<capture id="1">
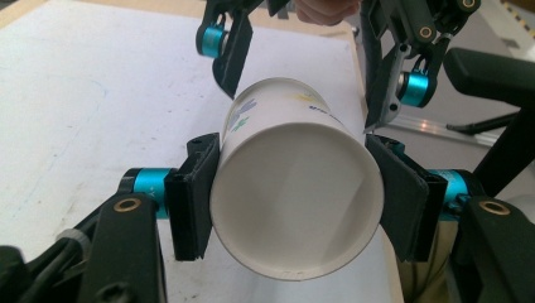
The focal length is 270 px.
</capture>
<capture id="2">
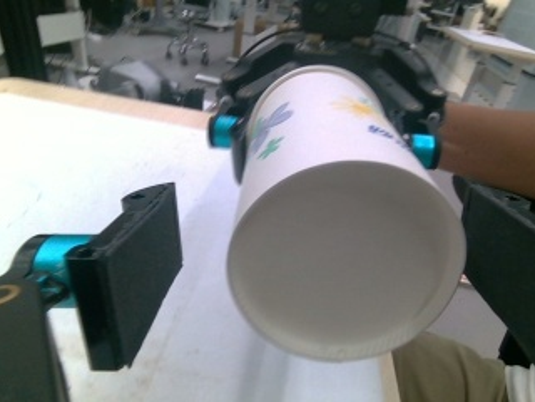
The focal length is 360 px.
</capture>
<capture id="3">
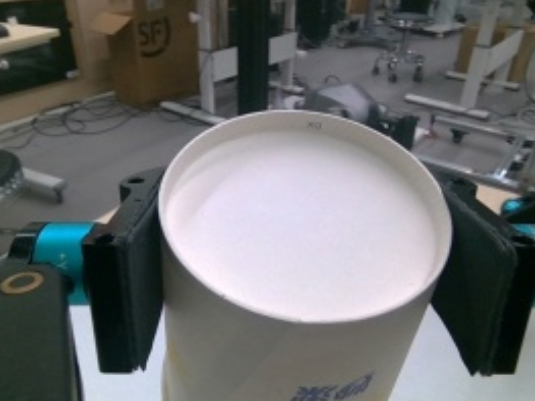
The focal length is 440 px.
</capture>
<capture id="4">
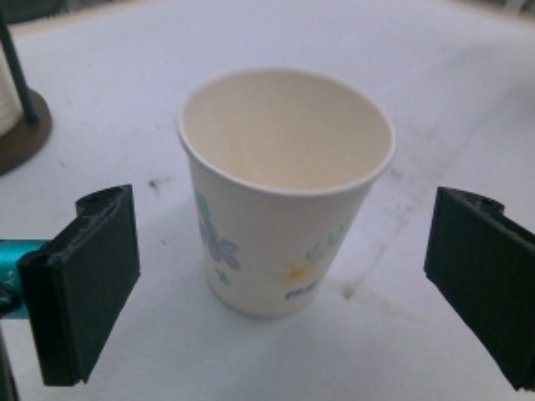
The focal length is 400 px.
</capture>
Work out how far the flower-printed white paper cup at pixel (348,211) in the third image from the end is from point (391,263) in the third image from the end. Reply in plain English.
The distance is about 1.8 centimeters.

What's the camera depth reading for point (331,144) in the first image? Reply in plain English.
It's roughly 7.8 centimeters from the lens.

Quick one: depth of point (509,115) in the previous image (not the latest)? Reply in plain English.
266.4 centimeters or so.

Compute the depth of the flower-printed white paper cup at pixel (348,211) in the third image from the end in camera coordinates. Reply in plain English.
8.1 centimeters.

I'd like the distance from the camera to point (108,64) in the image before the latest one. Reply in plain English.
283.6 centimeters from the camera.

